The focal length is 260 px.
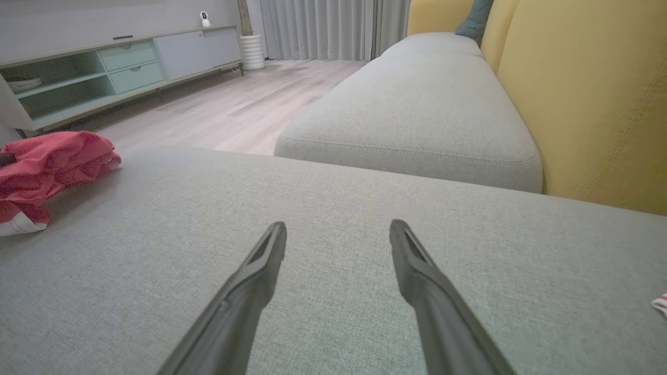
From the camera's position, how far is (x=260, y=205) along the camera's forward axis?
0.966 feet

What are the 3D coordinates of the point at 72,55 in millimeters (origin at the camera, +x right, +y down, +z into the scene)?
(-1764, -1030, 1616)

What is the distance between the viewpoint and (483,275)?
0.199 meters

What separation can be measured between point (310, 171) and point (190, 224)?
0.170 metres

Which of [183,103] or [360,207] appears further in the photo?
[183,103]

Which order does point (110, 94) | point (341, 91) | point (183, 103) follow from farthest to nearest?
1. point (183, 103)
2. point (110, 94)
3. point (341, 91)

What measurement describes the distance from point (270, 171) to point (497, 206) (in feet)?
0.966

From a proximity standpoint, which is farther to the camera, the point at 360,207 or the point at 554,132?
the point at 554,132

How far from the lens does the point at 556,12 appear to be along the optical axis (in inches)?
22.92

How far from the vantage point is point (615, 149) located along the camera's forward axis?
34.3 cm

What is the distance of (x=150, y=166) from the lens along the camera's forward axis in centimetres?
41.1

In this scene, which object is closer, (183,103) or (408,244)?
(408,244)

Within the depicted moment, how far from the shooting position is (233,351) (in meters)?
0.061

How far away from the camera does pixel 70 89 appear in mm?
1658

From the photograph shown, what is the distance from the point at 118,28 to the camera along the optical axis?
1991 millimetres

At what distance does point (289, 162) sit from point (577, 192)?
47.0 centimetres

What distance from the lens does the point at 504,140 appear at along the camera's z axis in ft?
1.595

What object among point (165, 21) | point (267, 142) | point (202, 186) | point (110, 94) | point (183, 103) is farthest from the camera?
point (165, 21)

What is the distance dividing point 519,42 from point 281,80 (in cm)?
226.2

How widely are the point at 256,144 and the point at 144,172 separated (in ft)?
3.437

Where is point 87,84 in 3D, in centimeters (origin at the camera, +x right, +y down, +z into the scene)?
(-175.9, -88.6, 174.1)

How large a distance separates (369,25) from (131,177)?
11.867ft

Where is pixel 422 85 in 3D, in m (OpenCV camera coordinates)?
(0.260, -0.360, 0.744)
